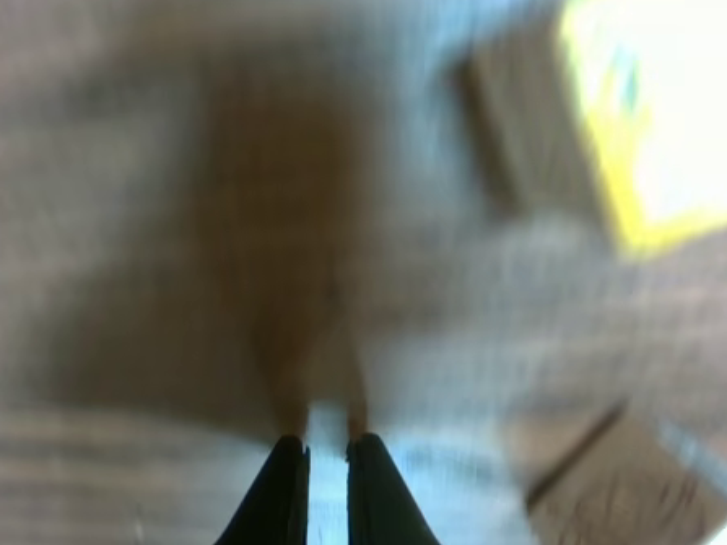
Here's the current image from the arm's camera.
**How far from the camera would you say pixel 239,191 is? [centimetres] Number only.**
8.8

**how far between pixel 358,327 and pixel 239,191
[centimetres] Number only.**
3.2

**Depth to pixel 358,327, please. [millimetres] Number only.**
96

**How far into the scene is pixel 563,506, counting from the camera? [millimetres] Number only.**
108

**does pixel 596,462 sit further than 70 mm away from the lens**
yep

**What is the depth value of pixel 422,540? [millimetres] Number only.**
61

